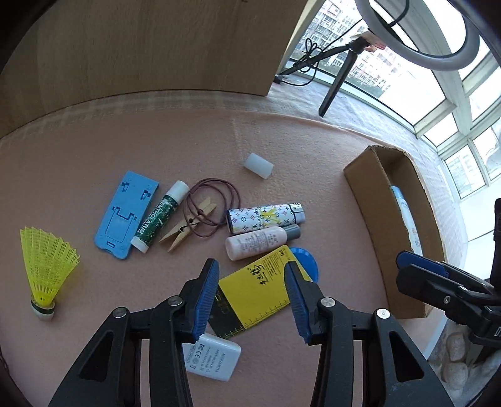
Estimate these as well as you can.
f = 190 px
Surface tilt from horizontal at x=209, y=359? 1 degree
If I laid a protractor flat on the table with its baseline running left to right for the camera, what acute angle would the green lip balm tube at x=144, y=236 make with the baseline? 62 degrees
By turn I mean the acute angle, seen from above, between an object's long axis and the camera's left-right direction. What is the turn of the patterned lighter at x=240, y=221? 15 degrees
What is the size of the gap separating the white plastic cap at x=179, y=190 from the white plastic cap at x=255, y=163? 2.7 in
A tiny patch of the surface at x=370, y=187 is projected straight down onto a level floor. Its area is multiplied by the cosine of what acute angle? 86 degrees
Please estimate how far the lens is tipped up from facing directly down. 31 degrees
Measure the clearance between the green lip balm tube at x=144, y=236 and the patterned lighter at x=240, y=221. 1.6 in
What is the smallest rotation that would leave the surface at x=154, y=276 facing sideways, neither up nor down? 90 degrees
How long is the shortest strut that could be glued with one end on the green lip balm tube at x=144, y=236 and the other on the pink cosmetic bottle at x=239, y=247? 2.0 in
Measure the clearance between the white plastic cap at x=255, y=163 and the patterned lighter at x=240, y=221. 1.4 in
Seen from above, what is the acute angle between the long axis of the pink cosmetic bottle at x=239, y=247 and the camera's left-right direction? 18 degrees
